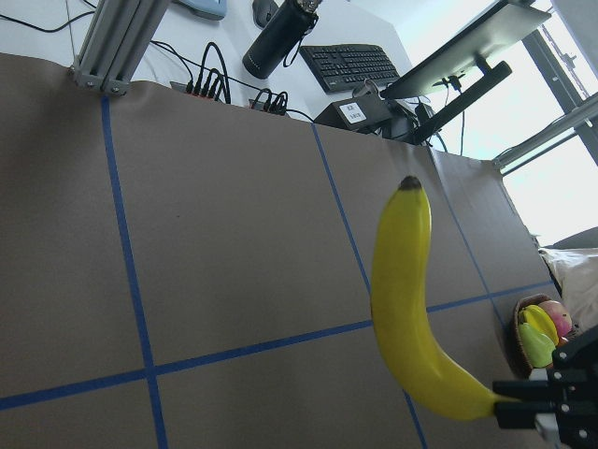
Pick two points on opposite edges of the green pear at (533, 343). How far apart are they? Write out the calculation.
Physical size: about 5.4 cm
Edges: (524, 349), (547, 337)
Apparent size = sqrt((547 - 524)^2 + (349 - 337)^2) = 26 px
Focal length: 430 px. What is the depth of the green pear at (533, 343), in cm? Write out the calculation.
Depth = focal length * physical size / apparent size = 430 * 5.4 / 26 = 89.3 cm
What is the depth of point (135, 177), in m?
0.56
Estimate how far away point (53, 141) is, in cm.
51.1
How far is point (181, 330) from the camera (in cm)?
50.5
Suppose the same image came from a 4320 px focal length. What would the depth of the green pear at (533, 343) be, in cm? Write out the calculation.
Depth = focal length * physical size / apparent size = 4320 * 5.4 / 26 = 897.2 cm
